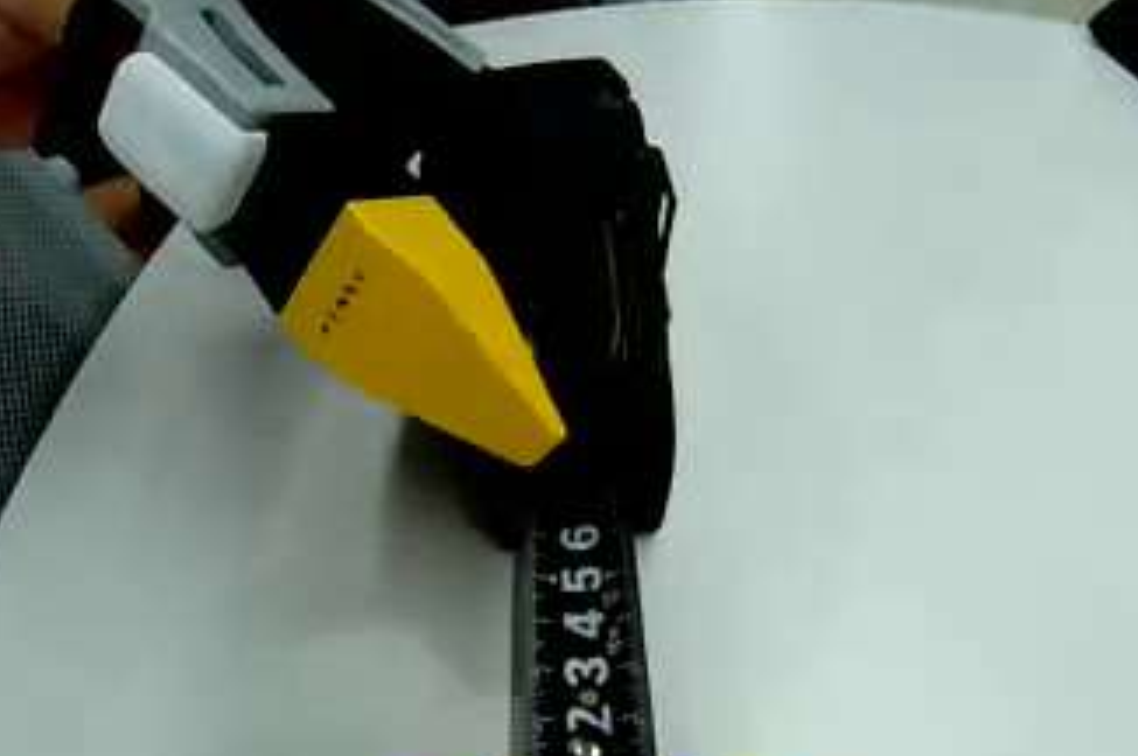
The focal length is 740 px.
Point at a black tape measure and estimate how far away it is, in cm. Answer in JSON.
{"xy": [583, 666], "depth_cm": 12.4}
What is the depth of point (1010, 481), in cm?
16.0
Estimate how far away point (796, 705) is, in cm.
13.3
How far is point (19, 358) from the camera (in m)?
0.225
